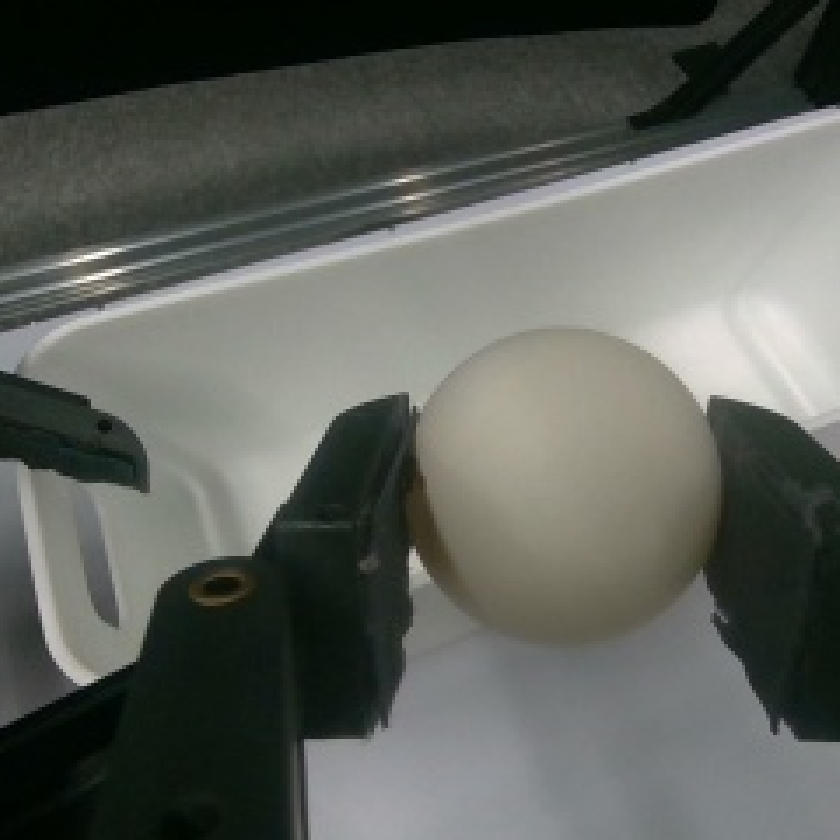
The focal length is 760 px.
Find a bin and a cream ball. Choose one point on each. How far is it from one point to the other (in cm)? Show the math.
Bin: pixel (722, 229), depth ≈ 27.5 cm
Cream ball: pixel (565, 509), depth ≈ 8.4 cm
Gap in the image plane ≈ 11.1 cm
Depth gap = 27.5 - 8.4 = 19.1 cm
Distance = sqrt(gap in the image plane^2 + depth gap^2) = sqrt(11.1^2 + 19.1^2) = 22.1 cm
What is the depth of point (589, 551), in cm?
8.4
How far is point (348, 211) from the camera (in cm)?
126.9
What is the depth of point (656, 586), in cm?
8.7
